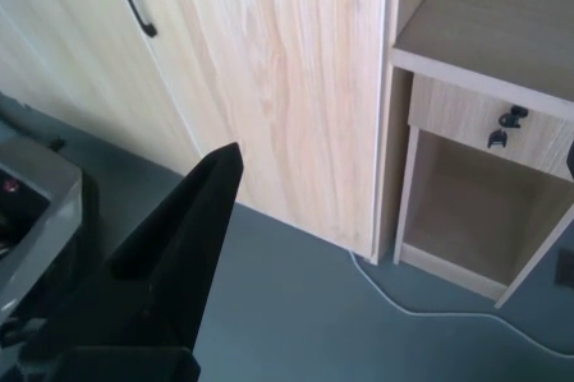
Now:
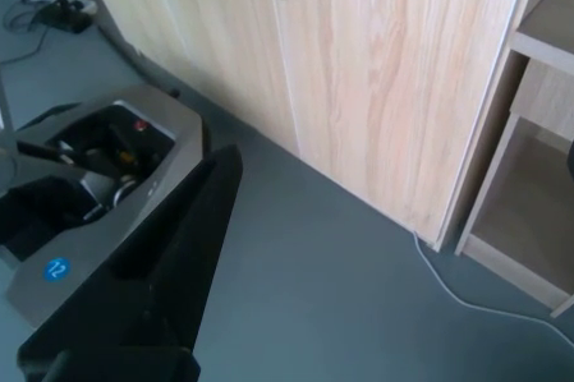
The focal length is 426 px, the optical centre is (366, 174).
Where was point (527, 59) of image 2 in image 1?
[411, 74]
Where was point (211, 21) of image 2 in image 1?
[88, 66]
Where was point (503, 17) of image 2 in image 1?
[375, 35]
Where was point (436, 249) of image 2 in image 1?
[374, 263]
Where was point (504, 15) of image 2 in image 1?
[376, 34]
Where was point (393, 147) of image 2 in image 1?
[305, 173]
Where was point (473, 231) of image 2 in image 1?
[406, 241]
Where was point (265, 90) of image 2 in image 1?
[164, 130]
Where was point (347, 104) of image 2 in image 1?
[248, 136]
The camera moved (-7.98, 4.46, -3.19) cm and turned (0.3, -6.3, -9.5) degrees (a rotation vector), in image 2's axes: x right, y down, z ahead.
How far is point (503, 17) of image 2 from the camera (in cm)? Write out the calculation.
In image 1: (375, 35)
Lens distortion: small
With the camera's turn undone = (375, 35) rotated by (-0.3, 6.3, 9.5) degrees = (445, 43)
Parallax in x = 445 - 503 = -58 px
Pixels from centre = 445 - 366 = 79 px
Depth = (focal length × move right - pixels from centre × move ahead) / parallax = (426 × (-7.98) - 79 × (-3.19)) / (-58) = (-3399.48 - (-252.01)) / (-58) = -3147.47 / (-58) = 54.3 cm
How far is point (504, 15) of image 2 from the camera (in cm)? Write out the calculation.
In image 1: (376, 34)
Lens distortion: small
With the camera's turn undone = (376, 34) rotated by (-0.3, 6.3, 9.5) degrees = (446, 42)
Parallax in x = 446 - 504 = -58 px
Pixels from centre = 446 - 366 = 80 px
Depth = (focal length × move right - pixels from centre × move ahead) / parallax = (426 × (-7.98) - 80 × (-3.19)) / (-58) = (-3399.48 - (-255.2)) / (-58) = -3144.28 / (-58) = 54.2 cm
